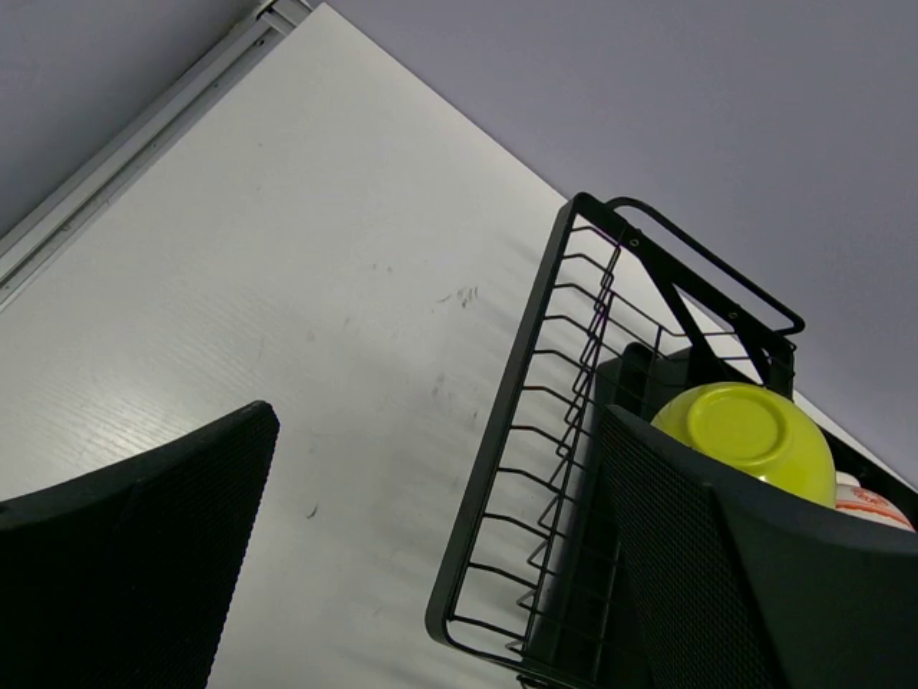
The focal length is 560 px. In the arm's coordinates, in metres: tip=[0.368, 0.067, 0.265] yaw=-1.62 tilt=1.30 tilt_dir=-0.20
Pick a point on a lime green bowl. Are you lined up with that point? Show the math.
Lime green bowl: at (740, 424)
Spot straight below the gripper: (257, 504)
Offset right in the image ≈ 0.223 m
Offset up in the image ≈ 0.041 m
Image right, in the arm's axes = (cos(yaw), sin(yaw)) = (cos(-1.62), sin(-1.62)) = (-0.049, -0.999)
Image up, in the arm's axes = (-sin(yaw), cos(yaw)) = (0.999, -0.049)
Move = offset right × image right + offset up × image up = 0.223 × (-0.049, -0.999) + 0.041 × (0.999, -0.049) = (0.030, -0.225) m
Goal = tip + move = (0.368, 0.067) + (0.030, -0.225) = (0.398, -0.158) m
Length of the move = √(0.030² + (-0.225)²) = 0.227 m
Lined up (within 0.02 m)? 0.227 ≥ 0.02, so no
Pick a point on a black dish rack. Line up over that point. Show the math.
Black dish rack: at (626, 329)
Spot straight below the gripper: (257, 504)
Offset right in the image ≈ 0.310 m
Offset up in the image ≈ 0.180 m
Image right, in the arm's axes = (cos(yaw), sin(yaw)) = (cos(-1.62), sin(-1.62)) = (-0.049, -0.999)
Image up, in the arm's axes = (-sin(yaw), cos(yaw)) = (0.999, -0.049)
Move = offset right × image right + offset up × image up = 0.310 × (-0.049, -0.999) + 0.180 × (0.999, -0.049) = (0.165, -0.319) m
Goal = tip + move = (0.368, 0.067) + (0.165, -0.319) = (0.533, -0.252) m
Length of the move = √(0.165² + (-0.319)²) = 0.359 m
Lined up before the move (within 0.02 m)? 0.359 ≥ 0.02, so no
